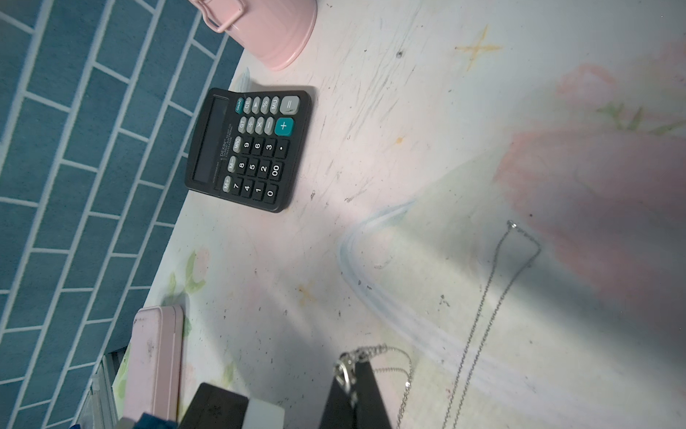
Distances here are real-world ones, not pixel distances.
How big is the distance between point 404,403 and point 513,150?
164 millimetres

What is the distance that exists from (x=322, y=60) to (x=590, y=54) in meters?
0.215

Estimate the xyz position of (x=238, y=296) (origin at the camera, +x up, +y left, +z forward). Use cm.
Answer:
(-8.5, 11.5, 27.2)

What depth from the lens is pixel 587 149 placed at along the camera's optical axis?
129 millimetres

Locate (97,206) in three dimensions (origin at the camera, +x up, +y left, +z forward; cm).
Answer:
(1.0, 36.7, 37.5)

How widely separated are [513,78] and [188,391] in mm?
427

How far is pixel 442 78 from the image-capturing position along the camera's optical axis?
18.4 cm

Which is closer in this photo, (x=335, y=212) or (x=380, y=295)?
(x=380, y=295)

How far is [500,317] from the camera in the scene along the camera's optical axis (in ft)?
0.446

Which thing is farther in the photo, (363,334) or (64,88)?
(64,88)

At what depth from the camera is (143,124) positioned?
0.375m

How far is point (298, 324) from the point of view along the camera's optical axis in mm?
217

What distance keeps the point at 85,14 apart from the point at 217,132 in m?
0.197

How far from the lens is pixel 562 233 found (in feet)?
0.420

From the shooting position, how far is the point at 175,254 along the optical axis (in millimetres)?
376

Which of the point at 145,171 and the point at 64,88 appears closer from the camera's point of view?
the point at 64,88

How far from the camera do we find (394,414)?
158 millimetres

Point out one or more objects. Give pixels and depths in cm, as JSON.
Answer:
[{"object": "black calculator", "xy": [252, 150], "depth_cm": 26.7}, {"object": "pink case", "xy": [154, 359], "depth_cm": 29.5}]
